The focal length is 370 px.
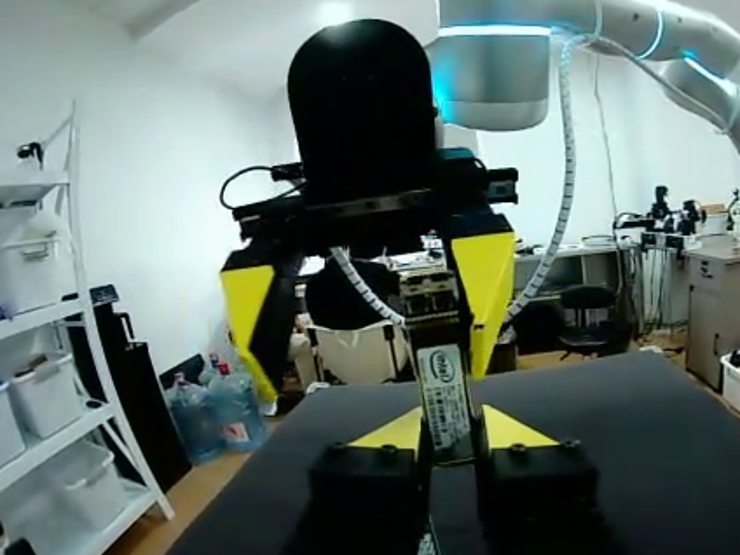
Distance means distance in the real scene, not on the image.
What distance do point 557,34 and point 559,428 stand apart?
46.4cm

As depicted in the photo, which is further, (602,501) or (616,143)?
(616,143)

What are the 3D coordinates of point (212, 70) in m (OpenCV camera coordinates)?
(-1.381, -1.623, 2.459)

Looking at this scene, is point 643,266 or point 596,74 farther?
point 596,74

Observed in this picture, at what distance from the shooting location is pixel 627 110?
2278mm

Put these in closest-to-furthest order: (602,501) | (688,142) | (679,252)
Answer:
(602,501), (679,252), (688,142)

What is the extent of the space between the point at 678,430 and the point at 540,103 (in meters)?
0.418

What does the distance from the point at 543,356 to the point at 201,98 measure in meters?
3.244

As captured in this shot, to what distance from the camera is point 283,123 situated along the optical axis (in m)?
3.301

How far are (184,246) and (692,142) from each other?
13.455ft

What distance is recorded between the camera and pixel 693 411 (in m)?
0.320

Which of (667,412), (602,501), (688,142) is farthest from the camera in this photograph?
(688,142)

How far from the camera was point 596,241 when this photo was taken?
2308 mm

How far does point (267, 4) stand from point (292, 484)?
2.433 meters

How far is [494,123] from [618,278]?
2576 mm

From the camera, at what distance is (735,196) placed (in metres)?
1.693

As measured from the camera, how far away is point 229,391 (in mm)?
1819

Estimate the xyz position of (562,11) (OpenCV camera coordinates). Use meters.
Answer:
(0.145, -0.224, 0.213)

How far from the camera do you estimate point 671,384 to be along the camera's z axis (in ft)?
1.314

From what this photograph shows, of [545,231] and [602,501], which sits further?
[545,231]

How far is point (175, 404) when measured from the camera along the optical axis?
170.2cm

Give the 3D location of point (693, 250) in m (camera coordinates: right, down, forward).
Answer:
(1.708, -0.144, 1.397)

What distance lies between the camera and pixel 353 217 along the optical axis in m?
0.168
